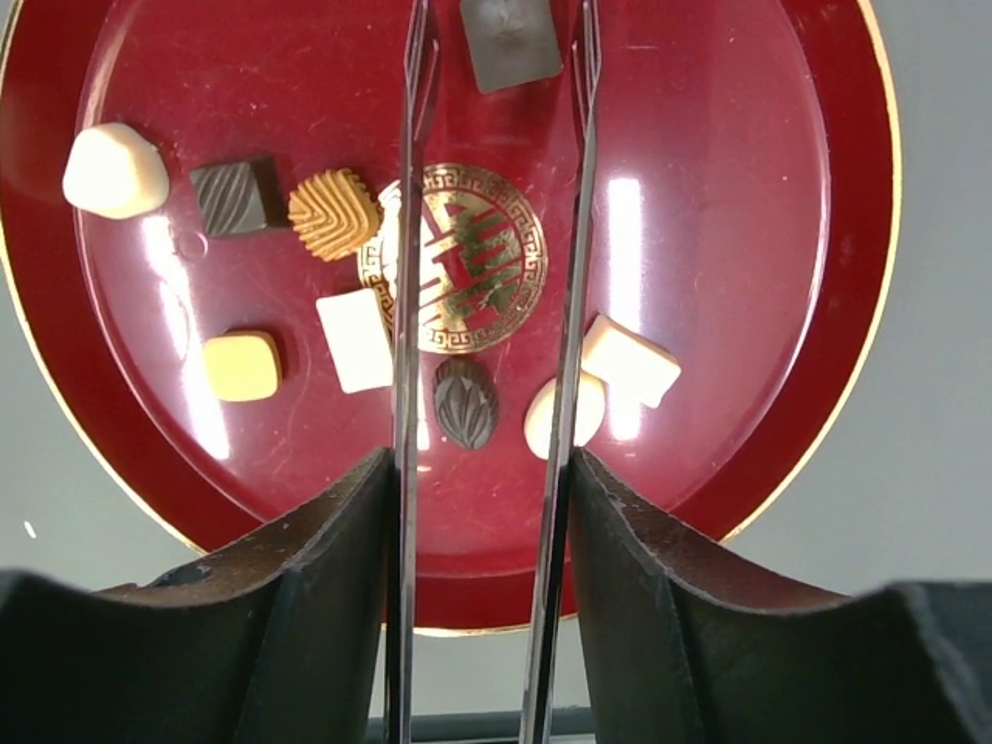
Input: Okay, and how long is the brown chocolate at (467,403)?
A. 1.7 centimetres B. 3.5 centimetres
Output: B
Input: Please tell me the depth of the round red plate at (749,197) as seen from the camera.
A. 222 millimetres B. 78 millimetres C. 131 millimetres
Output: A
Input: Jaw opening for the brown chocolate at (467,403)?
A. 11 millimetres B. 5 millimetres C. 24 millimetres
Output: C
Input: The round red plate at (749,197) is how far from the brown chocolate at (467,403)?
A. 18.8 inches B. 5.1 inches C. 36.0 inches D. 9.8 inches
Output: B
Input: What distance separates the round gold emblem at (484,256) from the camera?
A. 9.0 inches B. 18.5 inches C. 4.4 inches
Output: A
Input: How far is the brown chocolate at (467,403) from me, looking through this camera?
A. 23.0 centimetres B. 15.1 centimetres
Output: A
